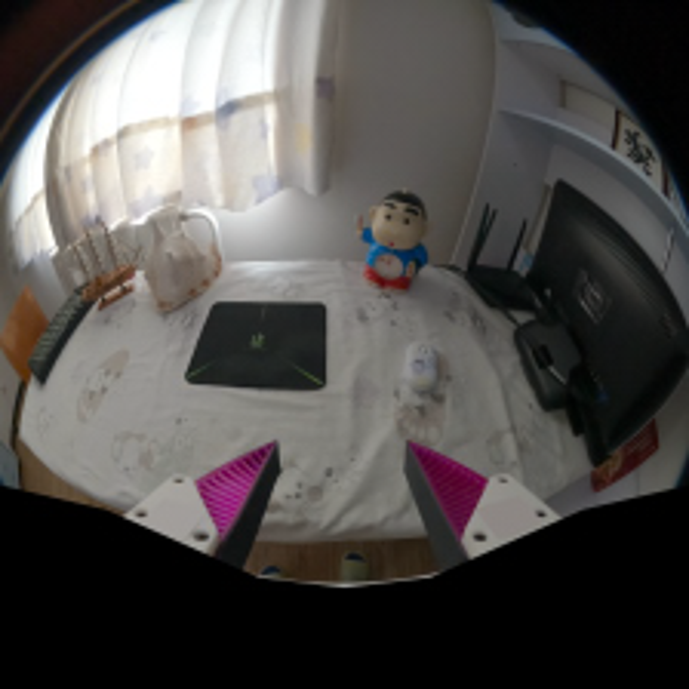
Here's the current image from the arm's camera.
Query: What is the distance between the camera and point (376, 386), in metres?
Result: Approx. 0.446 m
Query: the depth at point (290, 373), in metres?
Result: Approx. 0.446 m
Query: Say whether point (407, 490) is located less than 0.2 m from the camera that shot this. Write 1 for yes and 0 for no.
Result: 0
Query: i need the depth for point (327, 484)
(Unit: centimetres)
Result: Approx. 33.4 cm
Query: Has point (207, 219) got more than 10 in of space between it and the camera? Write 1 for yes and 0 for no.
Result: 1
